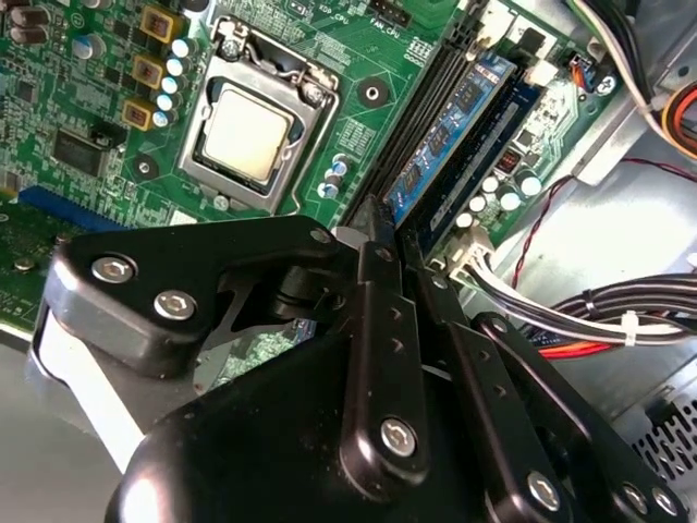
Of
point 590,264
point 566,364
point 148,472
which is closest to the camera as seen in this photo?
point 148,472

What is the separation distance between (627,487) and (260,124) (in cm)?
15.9

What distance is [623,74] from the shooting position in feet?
0.477

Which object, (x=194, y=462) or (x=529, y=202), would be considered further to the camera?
(x=529, y=202)

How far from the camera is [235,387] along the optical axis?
70mm

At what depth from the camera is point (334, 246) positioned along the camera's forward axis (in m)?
0.118

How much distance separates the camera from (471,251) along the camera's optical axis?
173mm

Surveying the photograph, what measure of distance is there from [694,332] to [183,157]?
0.199m

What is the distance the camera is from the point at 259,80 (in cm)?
16.4

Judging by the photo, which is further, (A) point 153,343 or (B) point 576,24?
(B) point 576,24

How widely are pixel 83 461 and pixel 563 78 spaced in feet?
0.868

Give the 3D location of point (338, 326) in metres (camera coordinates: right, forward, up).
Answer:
(-0.002, 0.102, -0.016)

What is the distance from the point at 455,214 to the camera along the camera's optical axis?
0.549 ft

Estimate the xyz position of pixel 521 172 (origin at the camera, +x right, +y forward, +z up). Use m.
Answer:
(0.070, 0.173, 0.034)

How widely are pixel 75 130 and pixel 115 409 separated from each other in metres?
0.163

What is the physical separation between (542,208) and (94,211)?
0.208m

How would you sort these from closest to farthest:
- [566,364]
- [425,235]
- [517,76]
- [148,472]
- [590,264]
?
[148,472] → [517,76] → [425,235] → [590,264] → [566,364]

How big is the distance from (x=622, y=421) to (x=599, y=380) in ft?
0.116

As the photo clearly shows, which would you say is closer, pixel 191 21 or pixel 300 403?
pixel 300 403

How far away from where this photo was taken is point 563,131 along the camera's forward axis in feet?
0.550

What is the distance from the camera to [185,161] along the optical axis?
0.600 feet

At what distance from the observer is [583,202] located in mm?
194

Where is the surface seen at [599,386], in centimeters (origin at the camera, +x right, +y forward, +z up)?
(14.7, 24.9, -7.5)
